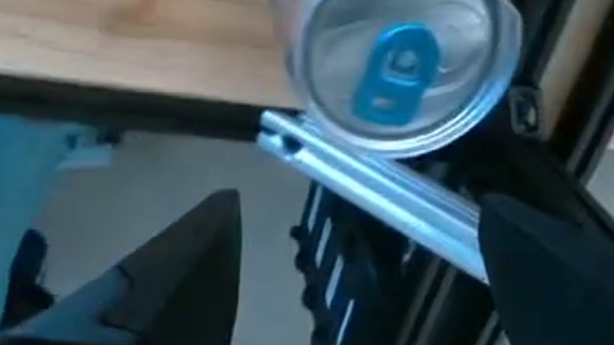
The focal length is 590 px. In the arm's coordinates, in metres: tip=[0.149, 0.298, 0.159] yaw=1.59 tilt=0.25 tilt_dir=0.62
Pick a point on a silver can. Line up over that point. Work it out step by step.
Silver can: at (400, 24)
Spot straight below the gripper: (344, 116)
Error right in the image ≈ 0.013 m
Error up in the image ≈ 0.021 m
Image right, in the arm's axes = (cos(yaw), sin(yaw)) = (cos(1.59), sin(1.59)) = (-0.019, 1.000)
Image up, in the arm's axes = (-sin(yaw), cos(yaw)) = (-1.000, -0.019)
Move = error right * image right + error up * image up = 0.013 * (-0.019, 1.000) + 0.021 * (-1.000, -0.019) = (-0.021, 0.013) m
Goal = tip + move = (0.149, 0.298) + (-0.021, 0.013) = (0.128, 0.311) m
Distance to move = sqrt((-0.021)^2 + 0.013^2) = 0.025 m
Lined up already (within 0.02 m)? 0.025 >= 0.02, so no
